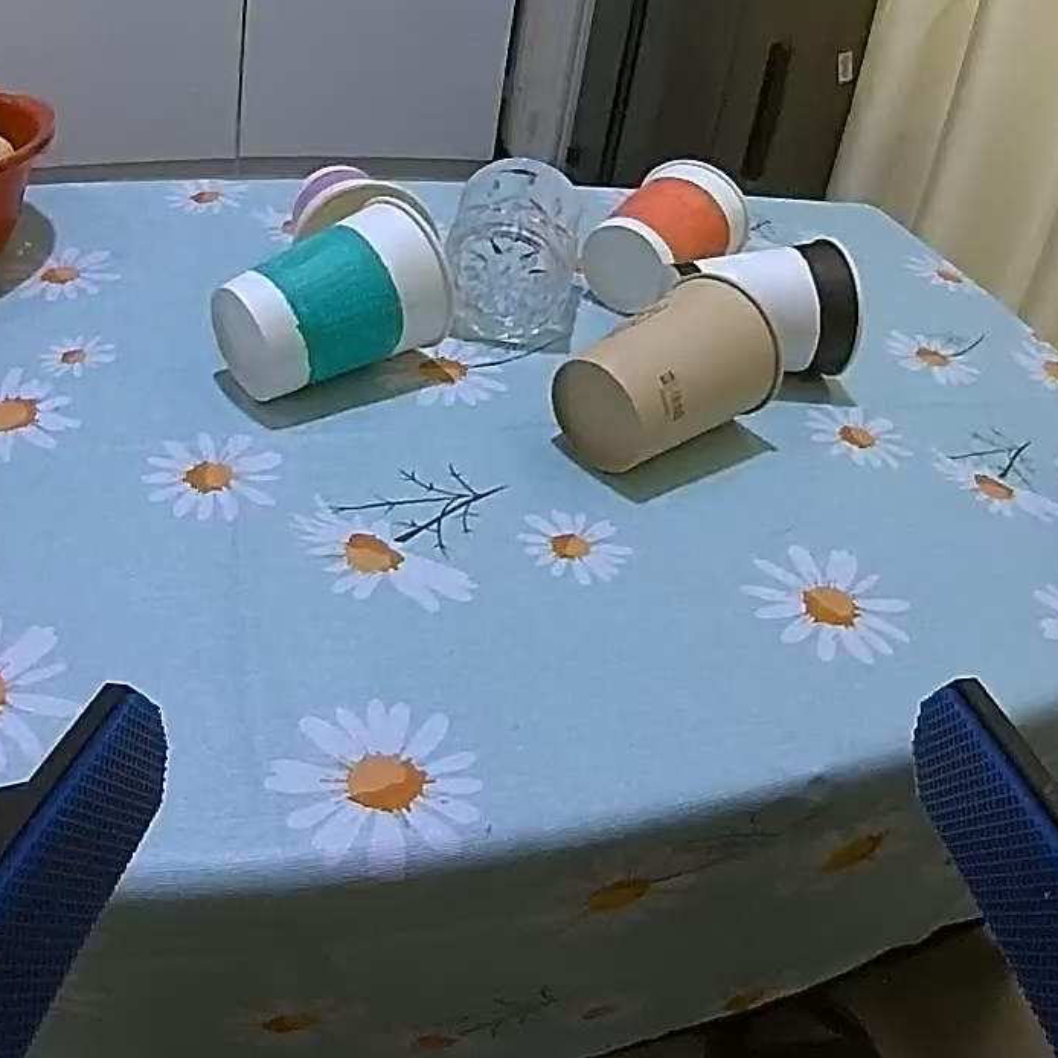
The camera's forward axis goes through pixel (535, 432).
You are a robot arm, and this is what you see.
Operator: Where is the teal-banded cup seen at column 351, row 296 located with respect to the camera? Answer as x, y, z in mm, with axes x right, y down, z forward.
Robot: -82, -57, 389
